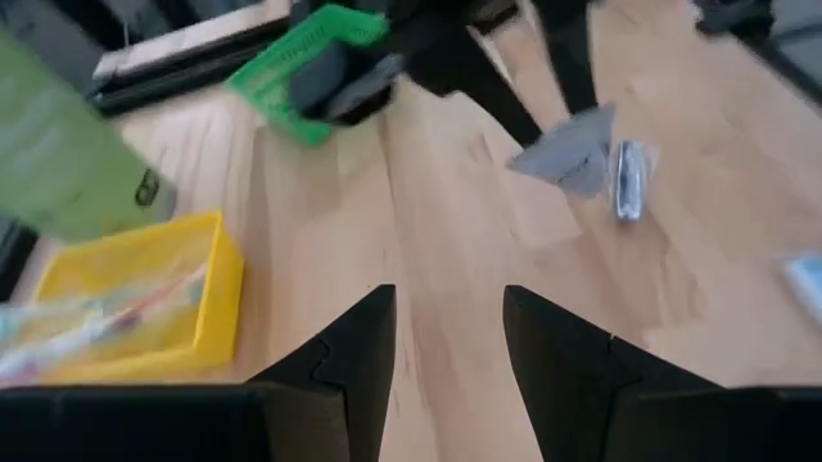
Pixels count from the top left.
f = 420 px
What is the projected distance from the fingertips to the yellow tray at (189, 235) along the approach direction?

21.7 cm along the approach axis.

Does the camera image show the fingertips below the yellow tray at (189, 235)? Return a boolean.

True.

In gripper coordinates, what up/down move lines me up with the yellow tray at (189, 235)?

Go 5.9 cm down.

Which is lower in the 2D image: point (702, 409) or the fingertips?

Point (702, 409) is lower in the 2D image.

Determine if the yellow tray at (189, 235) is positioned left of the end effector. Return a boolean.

true

